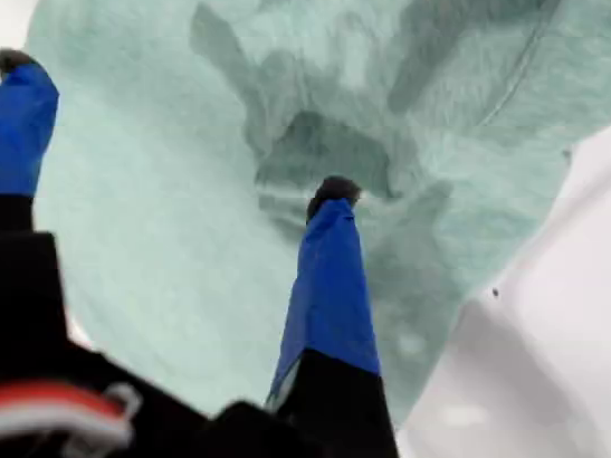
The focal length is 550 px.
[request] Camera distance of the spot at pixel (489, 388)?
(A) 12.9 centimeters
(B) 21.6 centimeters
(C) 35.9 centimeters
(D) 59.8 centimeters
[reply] B
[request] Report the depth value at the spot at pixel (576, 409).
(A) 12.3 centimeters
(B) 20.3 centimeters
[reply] B
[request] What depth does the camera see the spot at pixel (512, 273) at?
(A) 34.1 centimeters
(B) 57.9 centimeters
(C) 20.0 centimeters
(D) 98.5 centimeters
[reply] C
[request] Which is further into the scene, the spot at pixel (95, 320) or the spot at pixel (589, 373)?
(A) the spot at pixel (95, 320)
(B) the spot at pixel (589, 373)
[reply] A
